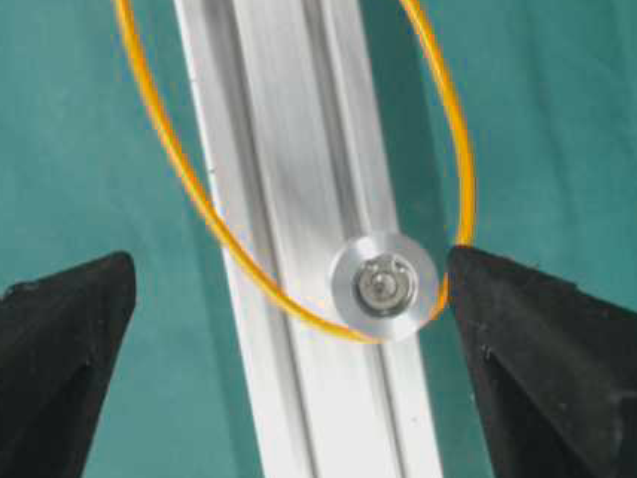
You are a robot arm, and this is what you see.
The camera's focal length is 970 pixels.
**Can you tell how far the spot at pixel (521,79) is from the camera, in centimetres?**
Close to 34.8 centimetres.

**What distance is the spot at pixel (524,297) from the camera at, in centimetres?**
About 12.1 centimetres.

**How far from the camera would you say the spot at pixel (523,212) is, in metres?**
I'd estimate 0.352 metres.

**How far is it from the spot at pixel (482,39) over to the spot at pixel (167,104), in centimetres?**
About 11.4 centimetres, straight-line.

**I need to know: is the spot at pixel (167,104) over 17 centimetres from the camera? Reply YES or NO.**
YES

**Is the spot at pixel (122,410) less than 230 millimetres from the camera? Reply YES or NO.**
NO

